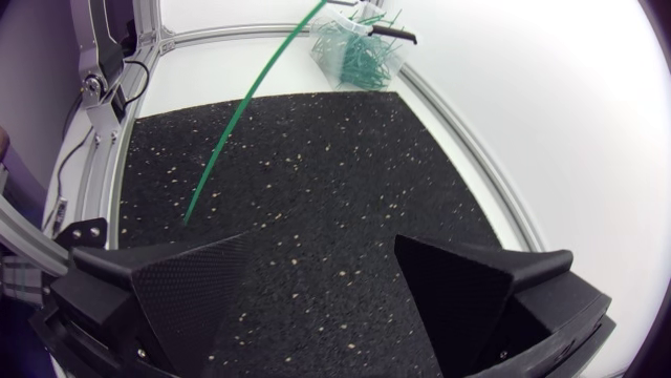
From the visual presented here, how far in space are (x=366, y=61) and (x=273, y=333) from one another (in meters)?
0.50

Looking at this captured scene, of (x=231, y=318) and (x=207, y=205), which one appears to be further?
(x=207, y=205)

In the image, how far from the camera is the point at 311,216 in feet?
1.01

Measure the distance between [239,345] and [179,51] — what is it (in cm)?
71.2

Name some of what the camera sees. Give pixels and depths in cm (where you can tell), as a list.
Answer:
- green cable tie (232, 124)
- mat (314, 158): 36.8 cm
- transparent bin (356, 53)

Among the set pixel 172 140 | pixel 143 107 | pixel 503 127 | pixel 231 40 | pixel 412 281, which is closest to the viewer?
pixel 412 281

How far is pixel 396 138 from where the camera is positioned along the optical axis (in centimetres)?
44.0

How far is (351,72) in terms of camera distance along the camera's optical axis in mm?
477

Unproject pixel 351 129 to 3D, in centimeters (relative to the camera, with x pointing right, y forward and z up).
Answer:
(4.7, 42.5, 8.6)

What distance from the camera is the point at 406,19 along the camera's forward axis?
0.59 meters

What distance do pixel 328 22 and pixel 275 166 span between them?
0.34m

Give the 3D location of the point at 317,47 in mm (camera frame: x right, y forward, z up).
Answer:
(-22, 546, 331)

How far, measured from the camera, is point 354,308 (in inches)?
9.78

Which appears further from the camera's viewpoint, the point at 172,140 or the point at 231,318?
the point at 172,140

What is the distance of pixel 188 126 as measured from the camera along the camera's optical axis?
35.4cm

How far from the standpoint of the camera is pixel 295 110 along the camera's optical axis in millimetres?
425

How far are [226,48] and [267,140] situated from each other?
1.309 ft

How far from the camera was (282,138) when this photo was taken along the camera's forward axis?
379 millimetres
